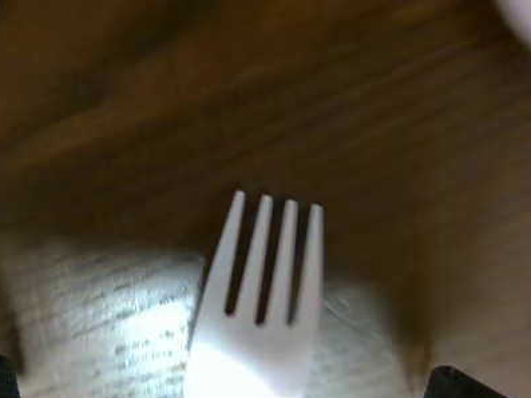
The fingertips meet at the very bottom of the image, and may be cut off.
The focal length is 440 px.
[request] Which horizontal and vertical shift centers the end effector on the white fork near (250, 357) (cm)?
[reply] Right by 0.8 centimetres, up by 0.4 centimetres
